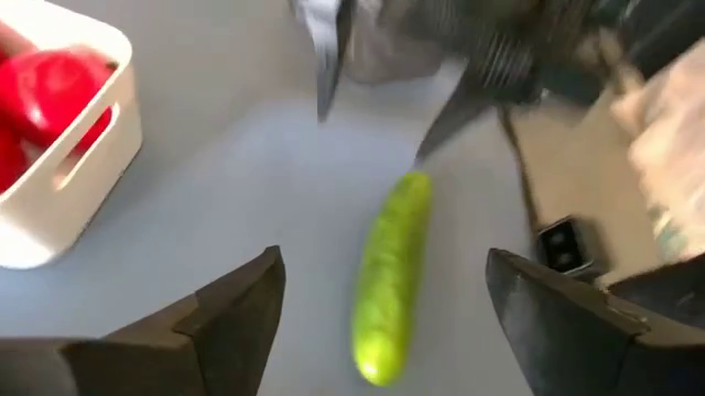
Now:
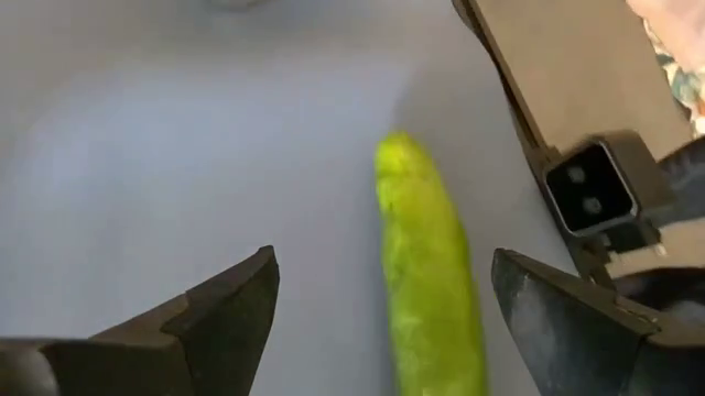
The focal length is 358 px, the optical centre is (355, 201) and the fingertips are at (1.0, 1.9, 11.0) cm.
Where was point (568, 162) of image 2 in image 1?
[552, 230]
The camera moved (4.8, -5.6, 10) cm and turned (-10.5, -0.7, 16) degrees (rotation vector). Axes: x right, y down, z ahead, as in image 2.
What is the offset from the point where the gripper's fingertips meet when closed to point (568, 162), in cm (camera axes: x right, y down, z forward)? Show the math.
Match in image 1: (552, 230)
Lens distortion: small
With the camera's turn undone = (552, 230) rotated by (10.5, 0.7, -16) degrees = (552, 107)
Disparity in y = 107 - 162 = -55 px
Pixels from centre = 107 - 201 = -94 px
Depth = (focal length * move down - pixels from centre * move ahead) / disparity = (358 * (-5.6) - (-94) * 10) / (-55) = (-2004.8 - (-940)) / (-55) = -1064.8 / (-55) = 19.4 cm
Right of the camera ≈ 11.7 cm
Down from the camera ≈ -2.2 cm
From the fingertips = (right, down, depth) - fingertips = (11.7, -2.2, 19.4) - (1.0, 1.9, 11.0) = (10.7, -4.1, 8.4) cm
Is that point where the fingertips would close? no
